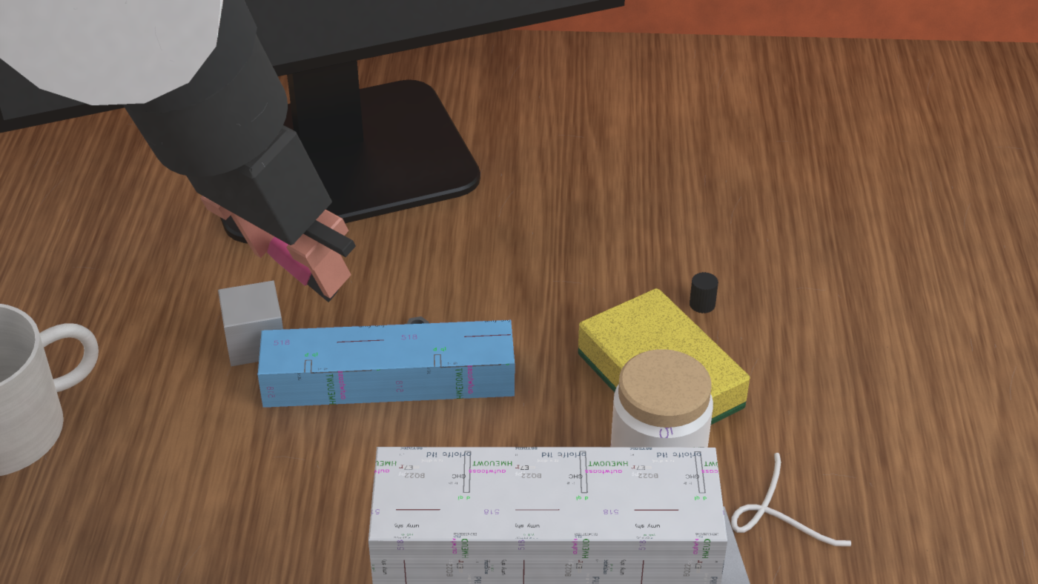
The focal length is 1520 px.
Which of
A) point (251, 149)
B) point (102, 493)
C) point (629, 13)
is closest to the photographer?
point (251, 149)

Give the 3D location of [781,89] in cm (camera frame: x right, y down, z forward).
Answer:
(24.1, -18.6, 139.2)

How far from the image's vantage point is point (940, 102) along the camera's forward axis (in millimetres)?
1378

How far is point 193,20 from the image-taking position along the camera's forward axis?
0.618 metres

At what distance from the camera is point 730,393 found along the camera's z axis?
3.526 feet

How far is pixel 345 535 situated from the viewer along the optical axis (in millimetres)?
1013

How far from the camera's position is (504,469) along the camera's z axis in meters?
0.780

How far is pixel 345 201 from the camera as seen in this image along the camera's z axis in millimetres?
1256

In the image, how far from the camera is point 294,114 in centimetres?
128.5

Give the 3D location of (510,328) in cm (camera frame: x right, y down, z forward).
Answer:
(-0.6, 2.7, 110.8)

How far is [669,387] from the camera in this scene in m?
0.971

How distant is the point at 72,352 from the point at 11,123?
187 millimetres

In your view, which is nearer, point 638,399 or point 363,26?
point 638,399

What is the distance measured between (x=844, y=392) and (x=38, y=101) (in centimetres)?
64.8

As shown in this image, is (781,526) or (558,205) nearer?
(781,526)

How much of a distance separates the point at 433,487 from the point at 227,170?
0.622ft

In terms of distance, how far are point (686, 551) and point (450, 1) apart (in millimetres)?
627
